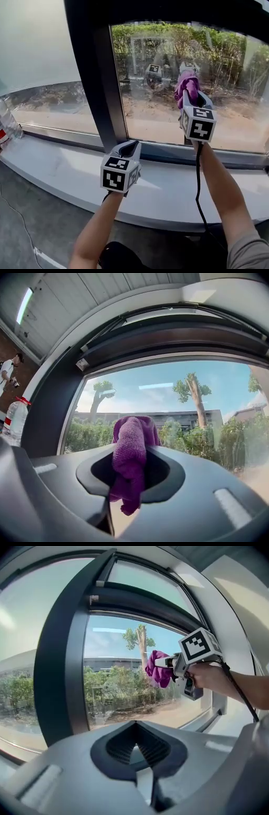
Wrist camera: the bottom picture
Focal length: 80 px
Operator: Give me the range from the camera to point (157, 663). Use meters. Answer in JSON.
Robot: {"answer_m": 0.267}
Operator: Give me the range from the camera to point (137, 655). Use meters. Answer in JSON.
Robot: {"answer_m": 0.364}
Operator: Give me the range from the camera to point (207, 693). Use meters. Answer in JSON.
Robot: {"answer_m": 0.536}
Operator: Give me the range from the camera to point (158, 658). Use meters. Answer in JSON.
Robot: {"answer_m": 0.274}
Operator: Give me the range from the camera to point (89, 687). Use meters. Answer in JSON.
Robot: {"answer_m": 0.270}
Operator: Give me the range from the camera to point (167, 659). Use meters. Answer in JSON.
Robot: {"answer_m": 0.224}
